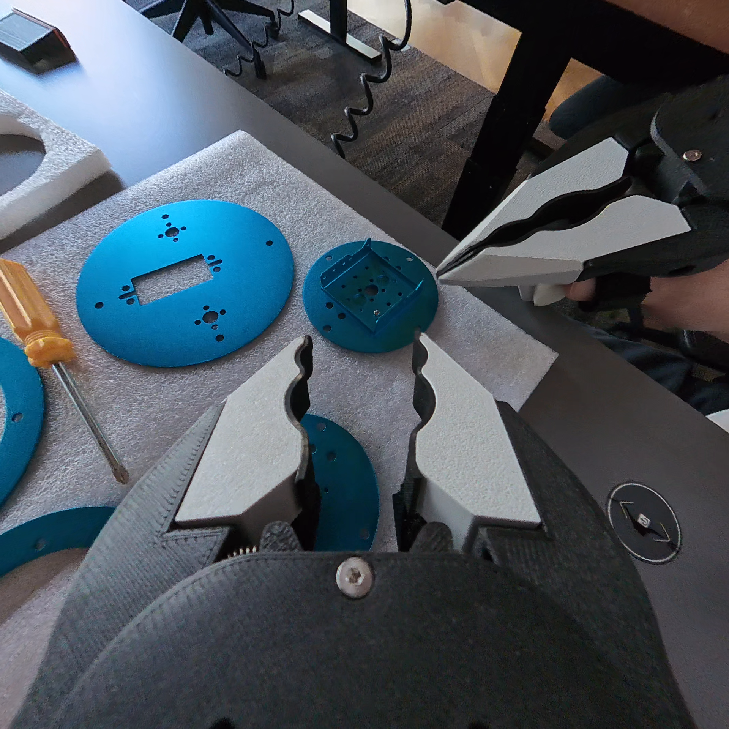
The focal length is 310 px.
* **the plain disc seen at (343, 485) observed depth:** 14.1 centimetres
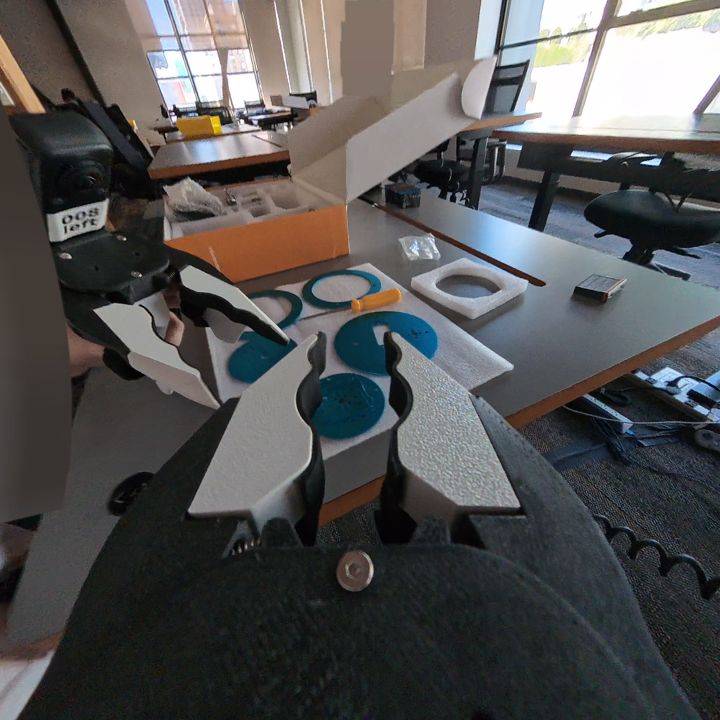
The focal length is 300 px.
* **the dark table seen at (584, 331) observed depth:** 35.2 centimetres
